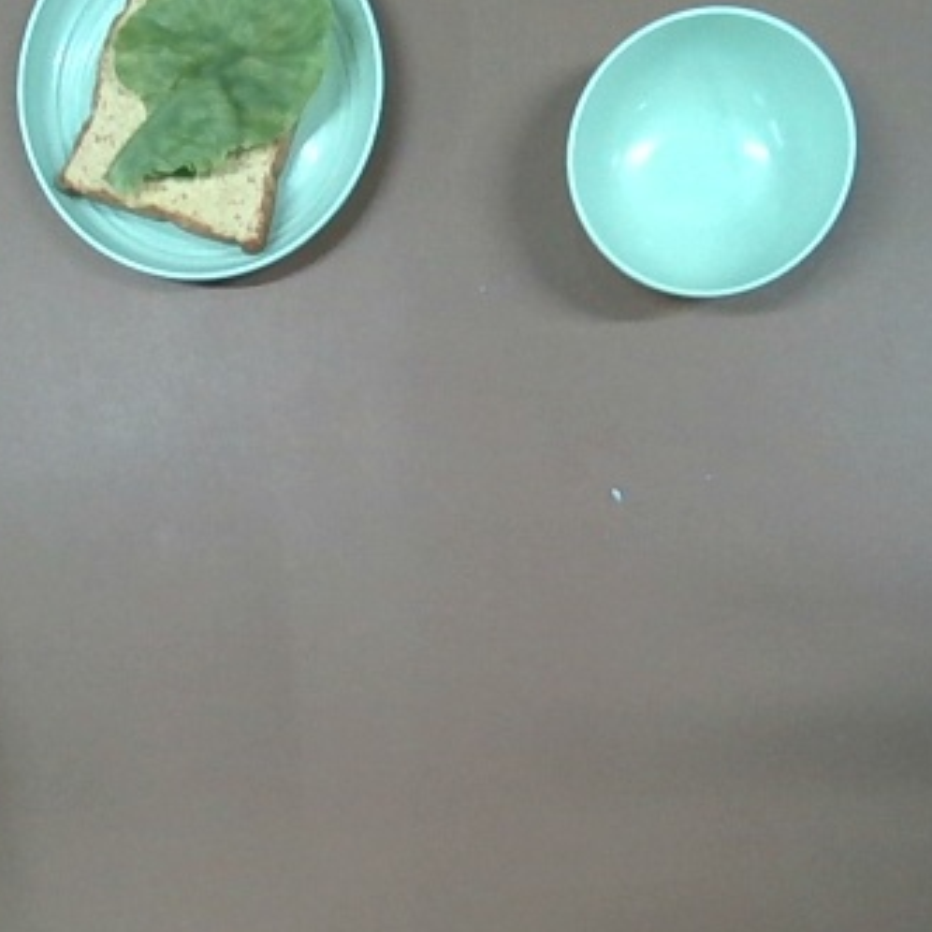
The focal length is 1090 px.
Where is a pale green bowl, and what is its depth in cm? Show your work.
Position in the image: (714, 124)
Edges: (612, 52), (811, 251)
Span in the image = √((811 - 612)² + (251 - 52)²) = 281 px
Actual span ≈ 13.6 cm
Distance from the camera = focal length · actual span / span in the image = 1090 · 13.6 / 281 = 52.8 cm
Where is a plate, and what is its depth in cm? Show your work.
Position in the image: (77, 7)
Edges: (18, 94), (383, 94)
Span in the image = 383 - 18 = 365 px
Actual span ≈ 19.8 cm
Distance from the camera = focal length · actual span / span in the image = 1090 · 19.8 / 365 = 59.1 cm
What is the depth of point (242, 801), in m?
0.642
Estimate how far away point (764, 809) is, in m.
0.607
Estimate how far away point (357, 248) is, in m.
0.595
